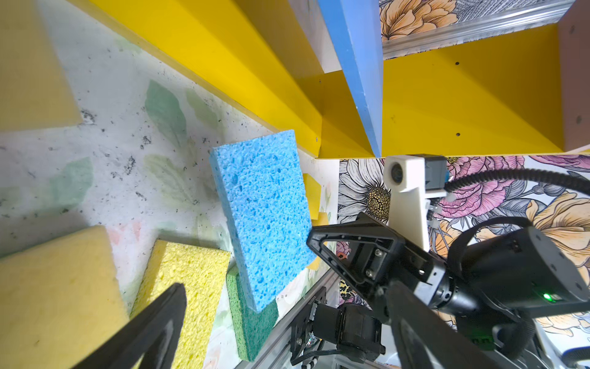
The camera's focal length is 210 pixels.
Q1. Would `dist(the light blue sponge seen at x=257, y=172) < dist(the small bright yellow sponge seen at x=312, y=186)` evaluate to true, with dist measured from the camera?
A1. yes

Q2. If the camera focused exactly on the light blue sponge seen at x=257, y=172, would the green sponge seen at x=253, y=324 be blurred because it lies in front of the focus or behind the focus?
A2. behind the focus

